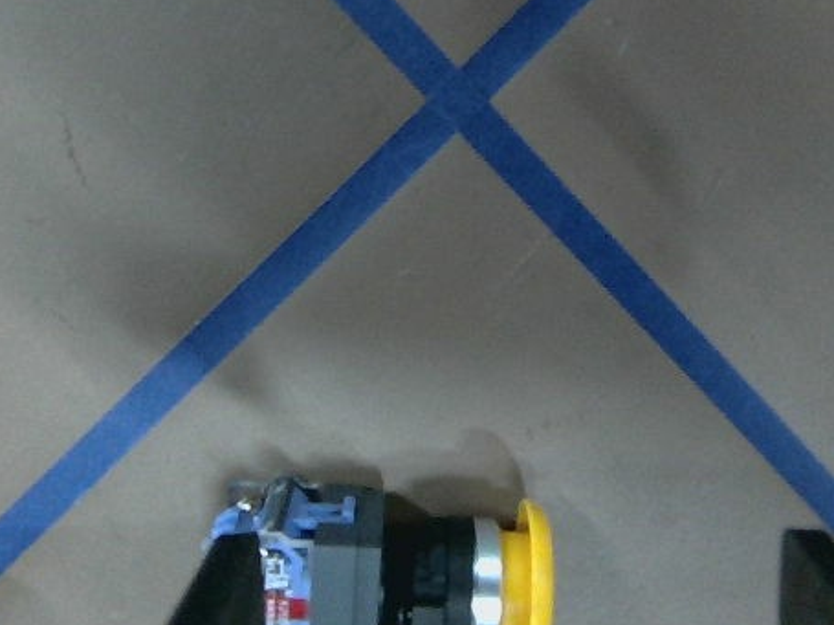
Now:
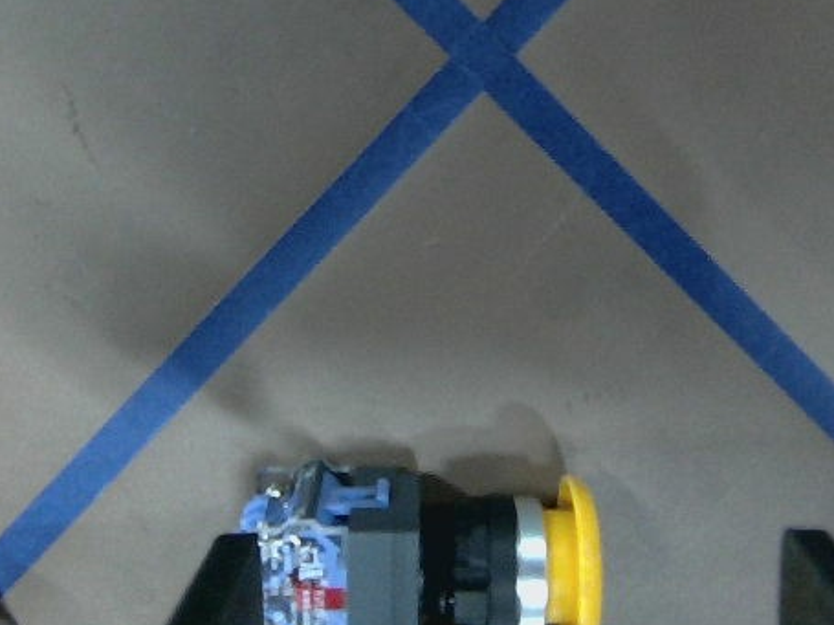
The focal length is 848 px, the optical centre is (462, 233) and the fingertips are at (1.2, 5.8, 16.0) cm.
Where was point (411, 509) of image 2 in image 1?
[375, 526]
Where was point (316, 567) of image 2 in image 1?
[281, 577]
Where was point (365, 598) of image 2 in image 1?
[327, 609]
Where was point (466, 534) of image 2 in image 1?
[426, 551]
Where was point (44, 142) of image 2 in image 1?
[40, 164]
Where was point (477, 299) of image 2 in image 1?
[447, 327]
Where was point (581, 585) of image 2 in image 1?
[534, 604]
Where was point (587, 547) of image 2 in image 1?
[541, 568]
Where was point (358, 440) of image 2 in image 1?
[327, 459]
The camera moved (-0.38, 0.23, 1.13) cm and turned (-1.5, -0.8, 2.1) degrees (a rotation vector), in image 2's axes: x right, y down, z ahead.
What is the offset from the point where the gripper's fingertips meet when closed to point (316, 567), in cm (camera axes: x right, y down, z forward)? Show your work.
Match in image 1: (281, 577)
Lens distortion: small, but the parallax is too slight for a reliable depth
Depth: about 17.3 cm
Right of the camera = (x - centre x) * depth / focal length = (316 - 462) * 17.3 / 848 = -3.0 cm
Down from the camera = (y - centre y) * depth / focal length = (567 - 233) * 17.3 / 848 = 6.8 cm
From the fingertips = (right, down, depth) - fingertips = (-3.0, 6.8, 17.3) - (1.2, 5.8, 16.0) = (-4.2, 1.0, 1.3) cm
Would closing now pinch that exact spot? maybe
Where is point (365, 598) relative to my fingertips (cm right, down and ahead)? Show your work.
Match in image 1: (327, 609)
Lens distortion: small
Without the rotation = (327, 609) rotated by (1.5, 0.8, -2.1) degrees = (354, 586)
Shift in y = 586 - 598 = -12 px
Pixels from centre = 586 - 233 = 353 px
Depth = (focal length * move down - pixels from centre * move ahead) / shift = (848 * 0.23 - 353 * 1.13) / (-12) = (195.04 - 398.89) / (-12) = -203.85 / (-12) = 17.0 cm
Right of the camera = (x - centre x) * depth / focal length = (365 - 462) * 17.0 / 848 = -1.9 cm
Down from the camera = (y - centre y) * depth / focal length = (598 - 233) * 17.0 / 848 = 7.3 cm
From the fingertips = (right, down, depth) - fingertips = (-1.9, 7.3, 17.0) - (1.2, 5.8, 16.0) = (-3.1, 1.5, 1.0) cm
Would closing now pinch that exact spot? maybe
